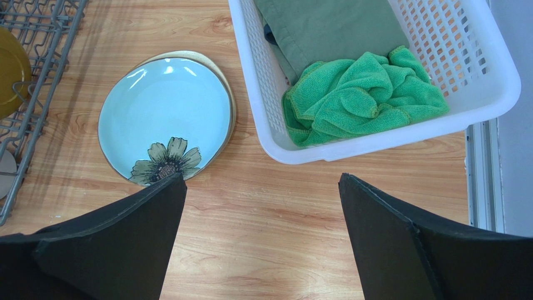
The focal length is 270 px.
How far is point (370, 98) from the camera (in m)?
0.283
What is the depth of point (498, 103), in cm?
25.9
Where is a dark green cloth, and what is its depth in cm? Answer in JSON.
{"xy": [326, 30], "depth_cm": 36.3}
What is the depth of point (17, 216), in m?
0.424
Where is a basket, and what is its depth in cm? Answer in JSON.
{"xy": [458, 47], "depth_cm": 30.8}
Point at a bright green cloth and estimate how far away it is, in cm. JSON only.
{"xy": [365, 96], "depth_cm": 28.6}
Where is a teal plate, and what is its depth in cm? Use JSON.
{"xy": [167, 120], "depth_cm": 40.1}
